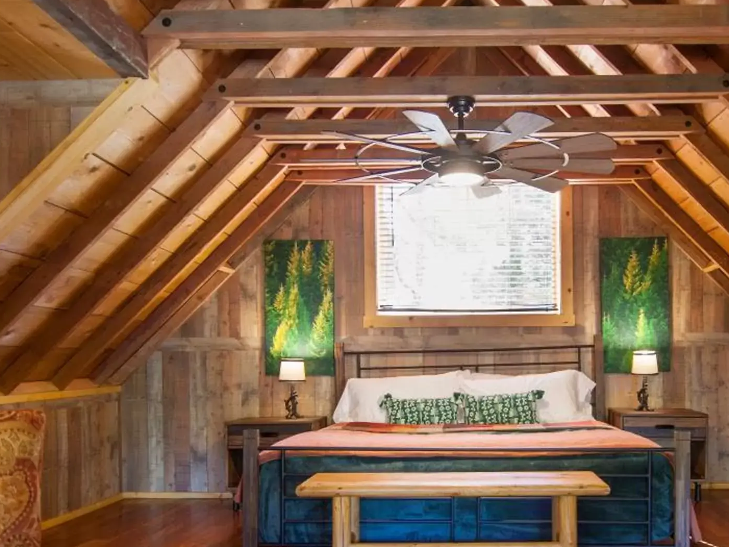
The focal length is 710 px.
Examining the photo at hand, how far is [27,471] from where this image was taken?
1.31 m

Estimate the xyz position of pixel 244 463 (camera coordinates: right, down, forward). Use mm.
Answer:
(-620, 1028, 3820)

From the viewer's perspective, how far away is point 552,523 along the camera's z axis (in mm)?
3634

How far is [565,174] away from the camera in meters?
5.18

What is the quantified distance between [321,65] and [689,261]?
11.9ft

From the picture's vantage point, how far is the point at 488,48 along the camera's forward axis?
18.6ft

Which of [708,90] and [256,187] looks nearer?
[708,90]

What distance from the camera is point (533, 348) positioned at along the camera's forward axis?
6.01m

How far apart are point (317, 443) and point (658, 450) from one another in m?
1.95

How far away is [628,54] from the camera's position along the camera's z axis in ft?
13.6

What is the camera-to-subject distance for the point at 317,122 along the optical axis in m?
4.31

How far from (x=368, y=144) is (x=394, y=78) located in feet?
1.35

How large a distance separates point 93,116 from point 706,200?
3.58 meters

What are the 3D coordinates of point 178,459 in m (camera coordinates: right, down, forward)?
(-1.56, 1.62, 6.22)

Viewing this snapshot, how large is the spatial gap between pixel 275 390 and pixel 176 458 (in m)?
1.01

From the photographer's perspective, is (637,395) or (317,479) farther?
(637,395)

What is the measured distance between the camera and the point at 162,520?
17.3 ft

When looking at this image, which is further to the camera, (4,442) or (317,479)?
(317,479)

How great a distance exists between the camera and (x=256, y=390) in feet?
20.5

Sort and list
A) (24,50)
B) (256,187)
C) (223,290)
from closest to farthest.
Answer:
(24,50)
(256,187)
(223,290)

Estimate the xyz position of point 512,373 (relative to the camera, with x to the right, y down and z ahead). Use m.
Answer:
(1.30, 0.88, 5.99)

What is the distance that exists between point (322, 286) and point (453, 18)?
3.56 metres

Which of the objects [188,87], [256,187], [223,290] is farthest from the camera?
[223,290]
